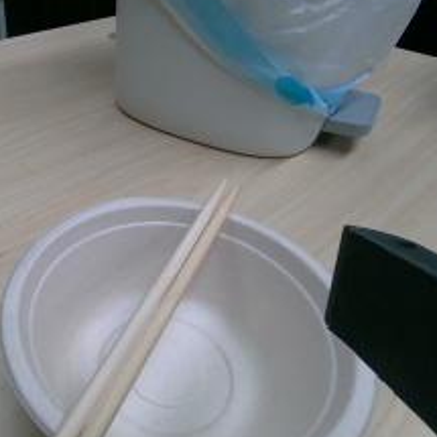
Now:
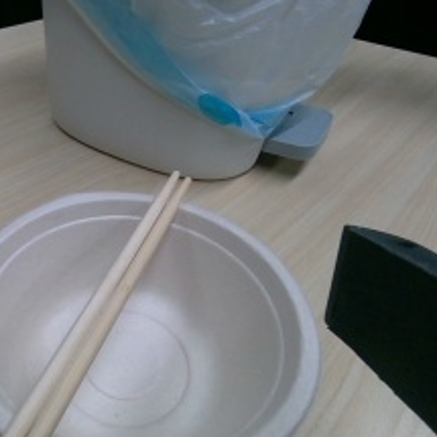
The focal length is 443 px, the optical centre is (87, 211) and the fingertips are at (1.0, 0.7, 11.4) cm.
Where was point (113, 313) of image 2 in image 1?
[164, 321]
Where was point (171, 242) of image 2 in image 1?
[218, 251]
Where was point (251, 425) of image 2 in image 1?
out of view
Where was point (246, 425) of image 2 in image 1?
out of view
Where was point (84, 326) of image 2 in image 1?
[135, 331]
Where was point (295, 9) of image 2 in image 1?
out of view
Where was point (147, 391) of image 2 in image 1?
[189, 400]
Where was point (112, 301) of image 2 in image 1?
[163, 307]
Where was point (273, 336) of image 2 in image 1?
[324, 352]
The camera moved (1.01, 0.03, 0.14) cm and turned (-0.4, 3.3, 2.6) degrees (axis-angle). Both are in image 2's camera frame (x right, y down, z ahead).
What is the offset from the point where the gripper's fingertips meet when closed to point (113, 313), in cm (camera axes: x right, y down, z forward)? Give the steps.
In image 1: (164, 321)
Lens distortion: small
Without the rotation = (164, 321) rotated by (0.4, -3.3, -2.6) degrees = (143, 314)
Shift in x = 143 - 113 = 30 px
Pixels from centre = 143 - 87 = 56 px
Depth = (focal length * move right - pixels from centre * move ahead) / shift = (443 * 1.01 - 56 * 0.14) / 30 = (447.43 - 7.84) / 30 = 439.59 / 30 = 14.7 cm
Right of the camera = (x - centre x) * depth / focal length = (113 - 87) * 14.7 / 443 = 0.9 cm
Down from the camera = (y - centre y) * depth / focal length = (313 - 211) * 14.7 / 443 = 3.4 cm
From the fingertips = (right, down, depth) - fingertips = (0.9, 3.4, 14.7) - (1.0, 0.7, 11.4) = (-0.1, 2.7, 3.3) cm
Is that point where the fingertips would close? no
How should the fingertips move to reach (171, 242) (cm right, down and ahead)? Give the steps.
In image 1: (218, 251)
Lens distortion: small
Without the rotation = (218, 251) rotated by (0.4, -3.3, -2.6) degrees = (192, 242)
Shift in x = 192 - 171 = 21 px
Pixels from centre = 192 - 87 = 105 px
Depth = (focal length * move right - pixels from centre * move ahead) / shift = (443 * 1.01 - 105 * 0.14) / 21 = (447.43 - 14.7) / 21 = 432.73 / 21 = 20.6 cm
Right of the camera = (x - centre x) * depth / focal length = (171 - 87) * 20.6 / 443 = 3.9 cm
Down from the camera = (y - centre y) * depth / focal length = (242 - 211) * 20.6 / 443 = 1.4 cm
From the fingertips = (right, down, depth) - fingertips = (3.9, 1.4, 20.6) - (1.0, 0.7, 11.4) = (2.9, 0.7, 9.2) cm
Is that point where the fingertips would close? no
